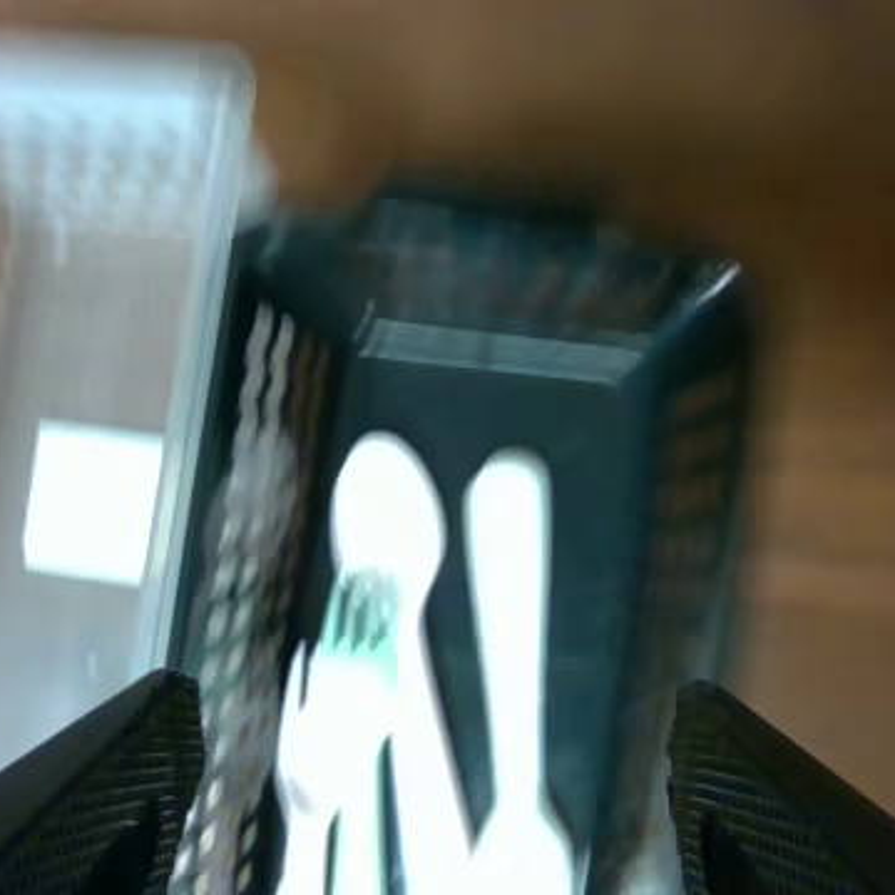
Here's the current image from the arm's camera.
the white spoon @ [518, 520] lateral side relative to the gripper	right
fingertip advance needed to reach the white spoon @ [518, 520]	15.1 cm
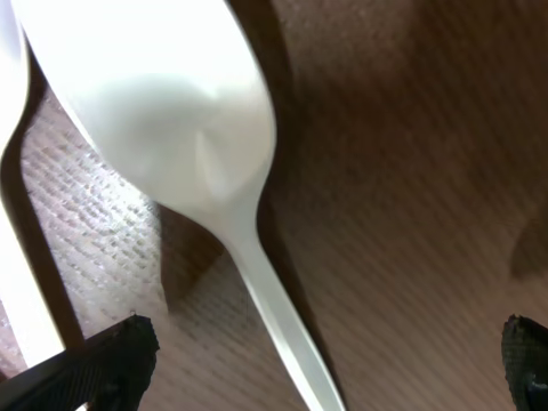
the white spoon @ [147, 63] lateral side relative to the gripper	left
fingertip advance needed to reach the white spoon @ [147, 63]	0.8 cm
